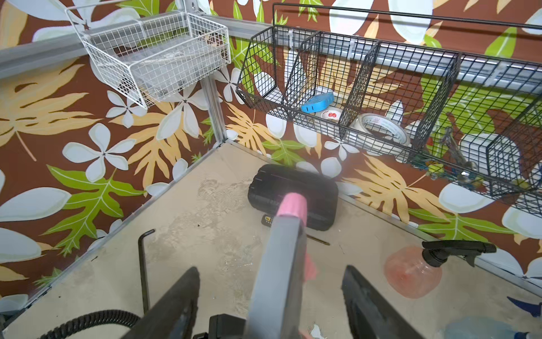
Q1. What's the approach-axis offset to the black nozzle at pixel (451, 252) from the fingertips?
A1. 0.172 meters

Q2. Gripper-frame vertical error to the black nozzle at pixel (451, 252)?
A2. down by 0.176 meters

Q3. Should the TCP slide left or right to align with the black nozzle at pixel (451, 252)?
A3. right

